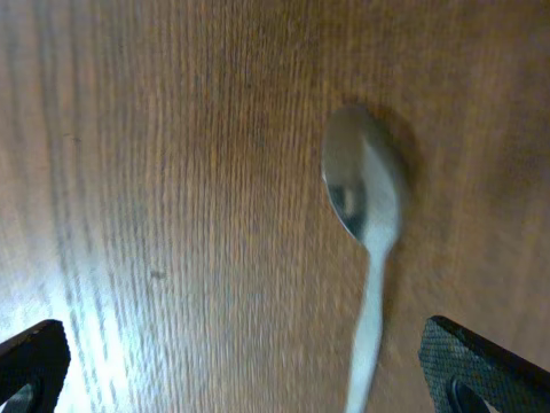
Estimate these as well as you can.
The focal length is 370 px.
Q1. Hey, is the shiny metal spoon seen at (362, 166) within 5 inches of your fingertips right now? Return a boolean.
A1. True

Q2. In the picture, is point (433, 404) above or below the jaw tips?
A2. Below

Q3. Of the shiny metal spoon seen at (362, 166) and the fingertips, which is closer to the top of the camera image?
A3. The shiny metal spoon seen at (362, 166)

